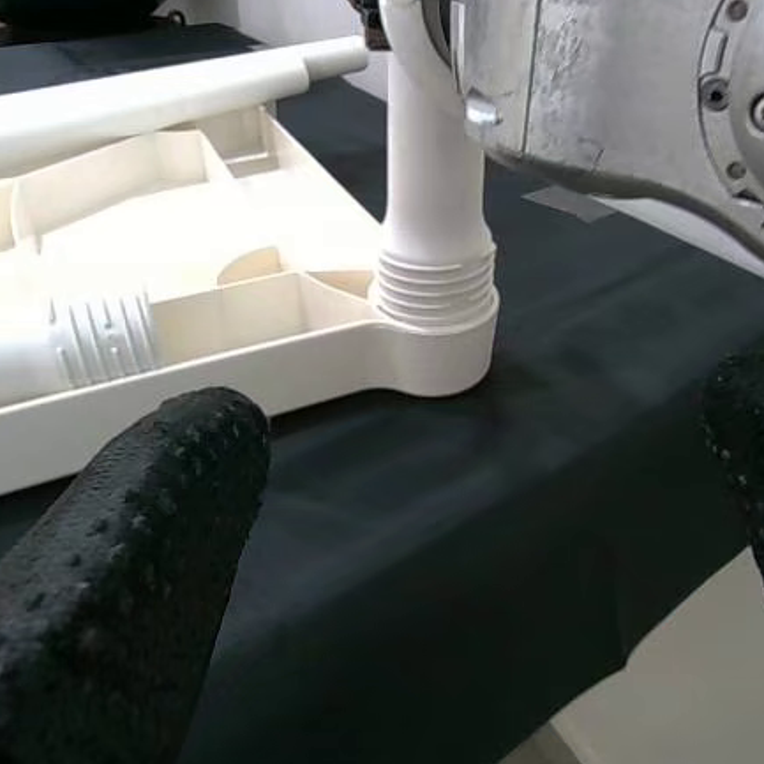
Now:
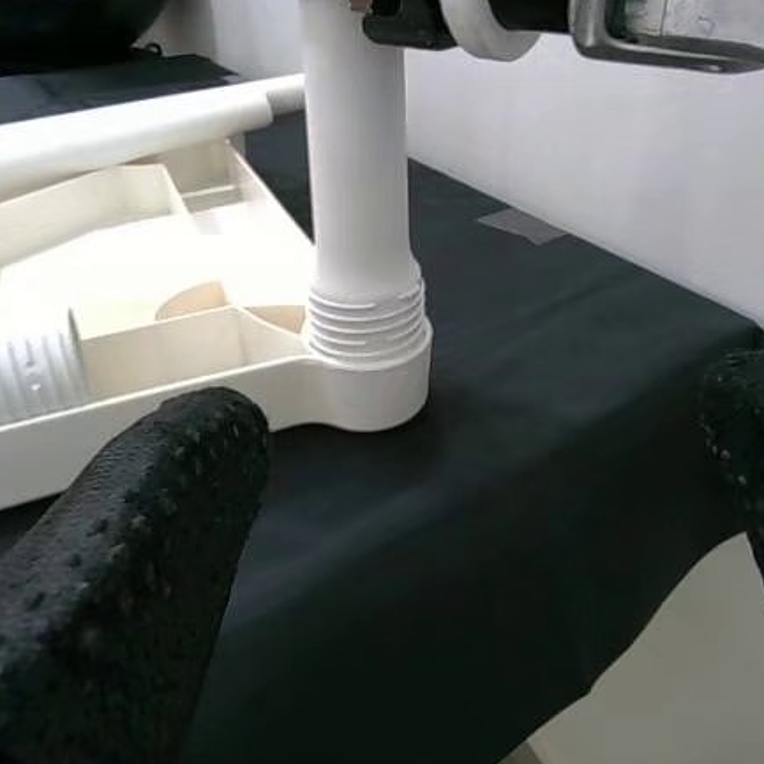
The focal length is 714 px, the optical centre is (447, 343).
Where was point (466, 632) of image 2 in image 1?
[536, 602]
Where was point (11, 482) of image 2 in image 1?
[85, 446]
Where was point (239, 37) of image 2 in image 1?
[263, 6]
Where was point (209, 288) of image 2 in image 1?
[266, 253]
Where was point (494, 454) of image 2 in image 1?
[562, 424]
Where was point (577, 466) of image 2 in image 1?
[643, 437]
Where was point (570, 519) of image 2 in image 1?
[637, 490]
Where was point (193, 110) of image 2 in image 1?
[233, 75]
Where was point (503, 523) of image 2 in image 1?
[573, 493]
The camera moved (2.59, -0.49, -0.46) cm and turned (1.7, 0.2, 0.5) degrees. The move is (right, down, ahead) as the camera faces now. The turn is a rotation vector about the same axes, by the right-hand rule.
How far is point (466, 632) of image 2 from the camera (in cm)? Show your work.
Match in image 1: (536, 602)
Lens distortion: small
With the camera's turn undone = (536, 602) rotated by (-1.7, -0.2, -0.5) degrees = (537, 625)
Shift in x = 537 − 466 = 71 px
Pixels from centre = 537 − 447 = 90 px
Depth = (focal length × move right − pixels from centre × move ahead) / shift = (714 × 2.59 − 90 × (-0.46)) / 71 = (1849.26 − (-41.4)) / 71 = 1890.66 / 71 = 26.6 cm
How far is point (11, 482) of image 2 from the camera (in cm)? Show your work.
Match in image 1: (85, 446)
Lens distortion: small
With the camera's turn undone = (85, 446) rotated by (-1.7, -0.2, -0.5) degrees = (81, 471)
Shift in x = 81 − 11 = 70 px
Pixels from centre = 81 − 447 = -366 px
Depth = (focal length × move right − pixels from centre × move ahead) / shift = (714 × 2.59 − (-366) × (-0.46)) / 70 = (1849.26 − 168.36) / 70 = 1680.9 / 70 = 24.0 cm
